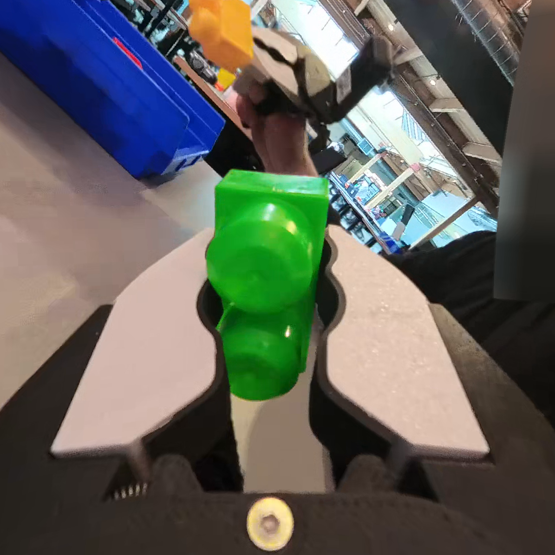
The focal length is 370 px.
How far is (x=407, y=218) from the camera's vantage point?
476.9cm

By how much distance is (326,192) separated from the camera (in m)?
0.101

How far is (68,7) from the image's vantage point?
37.1cm

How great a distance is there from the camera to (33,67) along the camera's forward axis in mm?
404

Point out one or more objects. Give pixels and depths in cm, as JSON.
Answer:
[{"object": "blue bin", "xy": [77, 59], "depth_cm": 39.4}, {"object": "orange block", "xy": [220, 30], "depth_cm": 32.9}, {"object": "green block", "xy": [268, 281], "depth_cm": 9.0}]

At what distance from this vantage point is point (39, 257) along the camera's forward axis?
252 mm

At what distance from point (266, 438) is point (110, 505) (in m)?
0.277

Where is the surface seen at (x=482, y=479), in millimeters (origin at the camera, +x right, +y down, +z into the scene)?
(31, 31, 59)

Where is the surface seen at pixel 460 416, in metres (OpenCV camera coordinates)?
(0.032, 0.024, 0.068)

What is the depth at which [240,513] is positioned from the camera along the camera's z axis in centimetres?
5.1

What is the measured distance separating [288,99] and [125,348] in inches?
15.30

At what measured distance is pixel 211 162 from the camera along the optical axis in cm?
193.1

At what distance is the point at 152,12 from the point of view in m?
3.690
